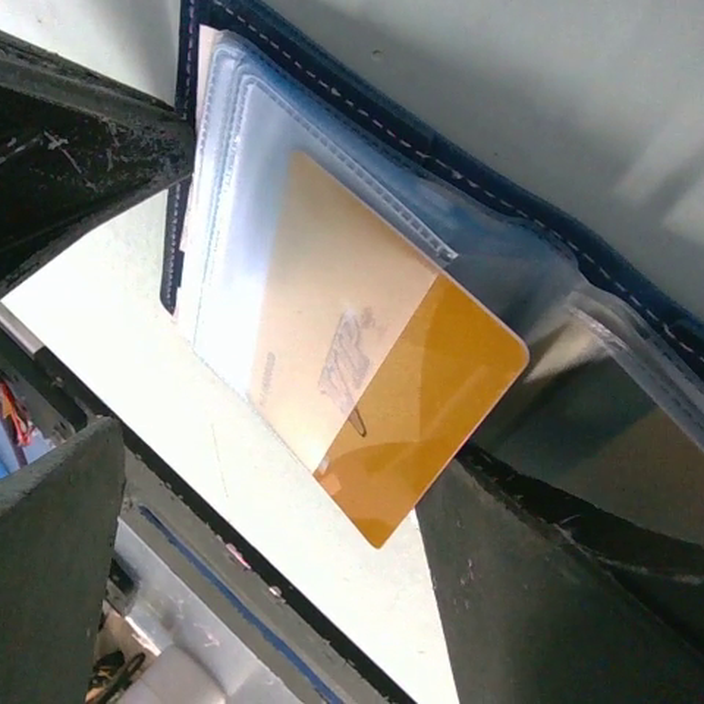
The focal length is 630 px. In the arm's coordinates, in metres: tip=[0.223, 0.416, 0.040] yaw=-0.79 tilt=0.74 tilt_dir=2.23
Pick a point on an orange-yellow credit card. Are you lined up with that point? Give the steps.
Orange-yellow credit card: pixel (390, 360)
Spot straight below the gripper: (274, 420)
Offset right in the image ~ 0.026 m
Offset up in the image ~ 0.038 m
Image right, in the arm's axes = (cos(yaw), sin(yaw)) = (cos(-0.79), sin(-0.79)) = (0.704, -0.710)
Image up, in the arm's axes = (-sin(yaw), cos(yaw)) = (0.710, 0.704)
Move = offset right * image right + offset up * image up = 0.026 * (0.704, -0.710) + 0.038 * (0.710, 0.704) = (0.045, 0.008) m
Target = tip + move = (0.223, 0.416) + (0.045, 0.008) = (0.268, 0.424) m
Distance to move = sqrt(0.045**2 + 0.008**2) = 0.046 m
Lined up (within 0.02 m)? 0.046 >= 0.02, so no
